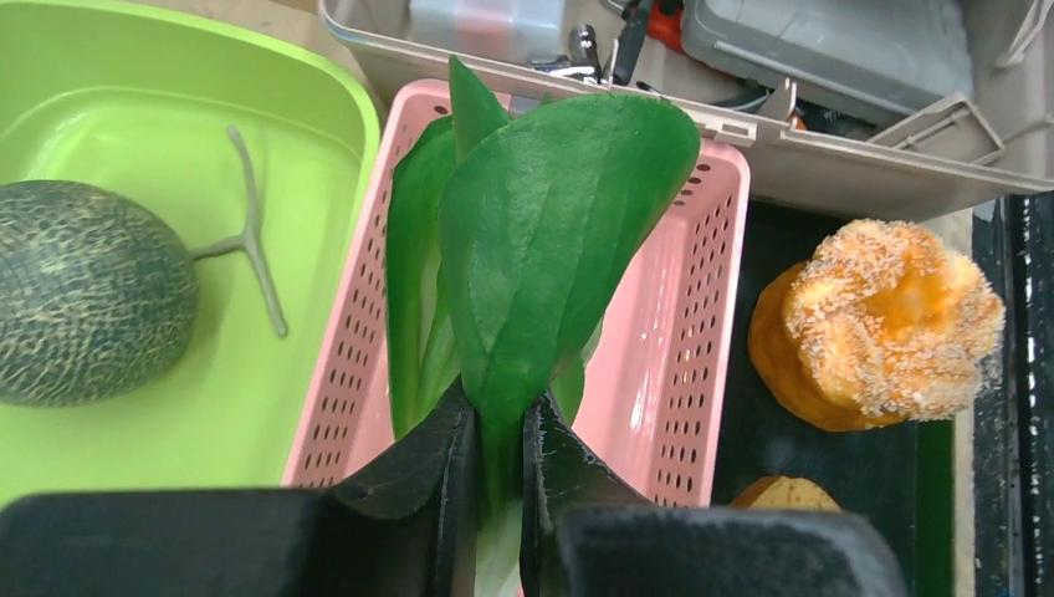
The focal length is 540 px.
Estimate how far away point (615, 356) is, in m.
0.362
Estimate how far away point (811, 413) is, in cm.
33.7
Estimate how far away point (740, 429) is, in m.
0.355
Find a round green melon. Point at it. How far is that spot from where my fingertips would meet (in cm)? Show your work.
Where the fingertips would meet: pixel (506, 391), depth ≈ 14.8 cm
Round green melon: pixel (100, 297), depth ≈ 25.0 cm
Ahead = object depth - fingertip depth = 25.0 - 14.8 = 10.2 cm
Right of the fingertips ≈ -19.8 cm
Down from the fingertips ≈ -2.7 cm
Distance = √(ahead² + right² + down²) = √(10.2² + (-19.8)² + (-2.7)²) = 22.4 cm
